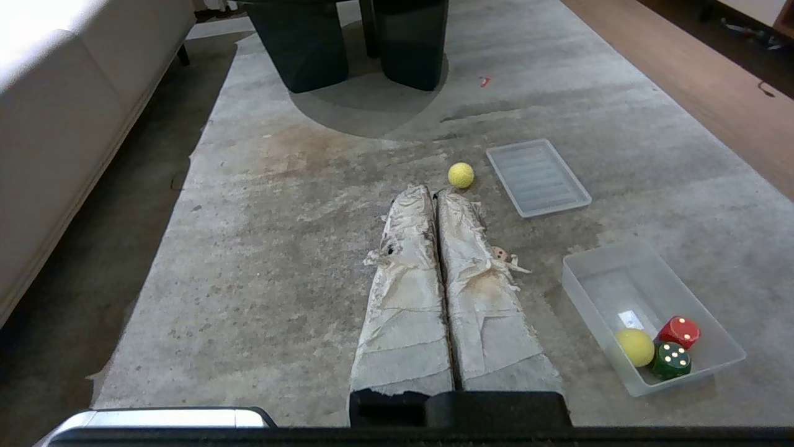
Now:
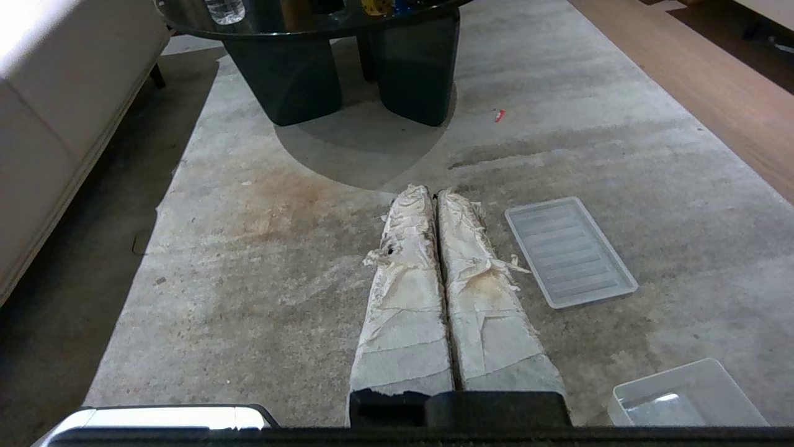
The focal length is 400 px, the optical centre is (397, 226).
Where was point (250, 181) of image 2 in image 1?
[270, 134]
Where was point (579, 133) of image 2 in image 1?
[552, 94]
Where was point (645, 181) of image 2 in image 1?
[605, 128]
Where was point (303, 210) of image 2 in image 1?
[316, 154]
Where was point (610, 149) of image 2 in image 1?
[578, 105]
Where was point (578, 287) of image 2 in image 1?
[544, 203]
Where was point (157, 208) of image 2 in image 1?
[190, 156]
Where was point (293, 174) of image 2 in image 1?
[307, 128]
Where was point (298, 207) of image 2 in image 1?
[312, 153]
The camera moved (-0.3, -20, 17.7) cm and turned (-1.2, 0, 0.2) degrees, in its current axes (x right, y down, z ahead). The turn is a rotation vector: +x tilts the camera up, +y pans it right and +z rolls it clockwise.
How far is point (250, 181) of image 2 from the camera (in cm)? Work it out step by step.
In image 1: (270, 134)
Lens distortion: small
Corrected for the turn = (270, 134) rotated by (1.2, 0, -0.2) degrees = (269, 126)
Disparity in y = 126 - 181 = -55 px
Pixels from centre = 126 - 226 = -100 px
Depth = (focal length * move down - pixels from centre * move ahead) / disparity = (400 * (-20) - (-100) * 17.7) / (-55) = (-8000 - (-1770)) / (-55) = -6230 / (-55) = 113.3 cm
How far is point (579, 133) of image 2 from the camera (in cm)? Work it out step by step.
In image 1: (552, 94)
Lens distortion: small
Corrected for the turn = (552, 94) rotated by (1.2, 0, -0.2) degrees = (553, 84)
Disparity in y = 84 - 133 = -49 px
Pixels from centre = 84 - 226 = -142 px
Depth = (focal length * move down - pixels from centre * move ahead) / disparity = (400 * (-20) - (-142) * 17.7) / (-49) = (-8000 - (-2513.4)) / (-49) = -5486.6 / (-49) = 112.0 cm
